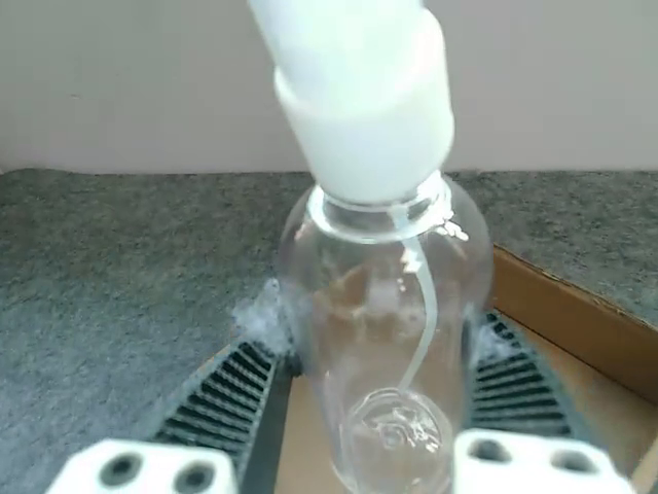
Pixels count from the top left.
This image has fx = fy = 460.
Query: Which one is more in the foreground, the surface at 114,50 or the surface at 72,183?
Result: the surface at 114,50
Query: Need to know the nearer one: the surface at 523,401 or the surface at 625,27.
Result: the surface at 523,401
Query: Guess how far the surface at 78,174 is from the lens. Measure in centimeters.
Result: approx. 45.3 cm
Query: Checking: how far is the surface at 652,308 from my camera right now in centimeters?
Result: approx. 24.6 cm
Query: What's the camera's distance to the surface at 514,201 in centimeters?
Result: approx. 32.3 cm
